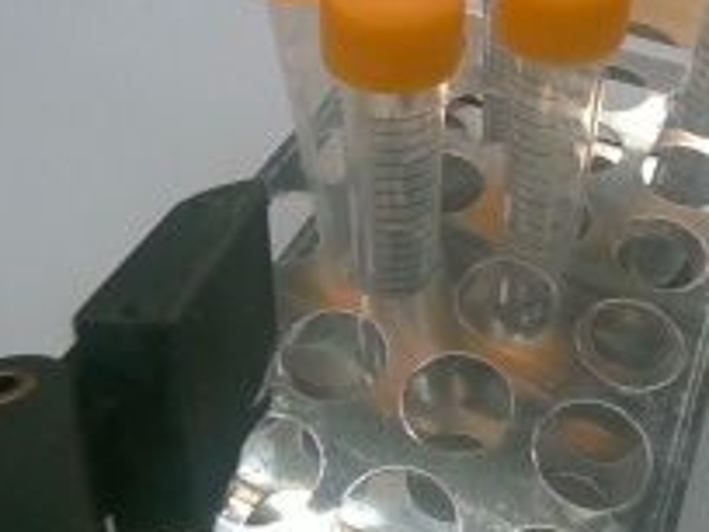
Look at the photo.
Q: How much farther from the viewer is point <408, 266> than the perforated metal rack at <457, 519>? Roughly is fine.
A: 3 centimetres.
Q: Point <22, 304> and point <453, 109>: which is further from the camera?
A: Point <22, 304>.
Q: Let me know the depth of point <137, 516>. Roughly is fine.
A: 8 centimetres.
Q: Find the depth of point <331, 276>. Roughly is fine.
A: 15 centimetres.
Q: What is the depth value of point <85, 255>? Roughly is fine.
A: 26 centimetres.
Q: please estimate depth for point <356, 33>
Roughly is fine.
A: 11 centimetres.
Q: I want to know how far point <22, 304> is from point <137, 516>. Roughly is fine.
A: 19 centimetres.
